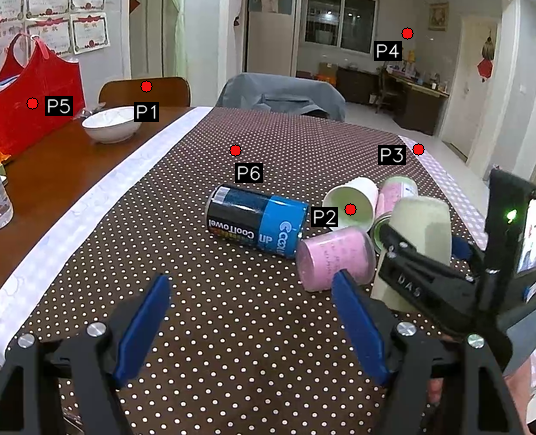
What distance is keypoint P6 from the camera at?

53.0 cm

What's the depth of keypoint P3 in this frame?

68.6 cm

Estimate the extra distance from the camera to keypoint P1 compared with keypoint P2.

53.0 cm

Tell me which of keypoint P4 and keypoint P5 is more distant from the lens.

keypoint P4

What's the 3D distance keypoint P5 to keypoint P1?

48.3 cm

